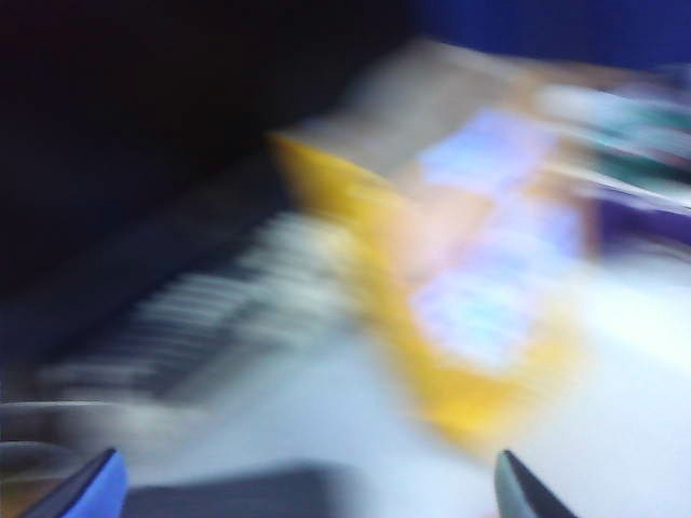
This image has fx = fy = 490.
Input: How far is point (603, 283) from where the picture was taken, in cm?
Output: approximately 52.2 centimetres
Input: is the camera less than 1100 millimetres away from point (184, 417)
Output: yes
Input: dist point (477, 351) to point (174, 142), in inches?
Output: approximately 12.3 inches
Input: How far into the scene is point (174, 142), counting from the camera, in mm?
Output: approximately 435 millimetres
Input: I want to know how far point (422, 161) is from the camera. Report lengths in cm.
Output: approximately 34.2 centimetres
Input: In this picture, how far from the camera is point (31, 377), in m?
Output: approximately 0.482 metres
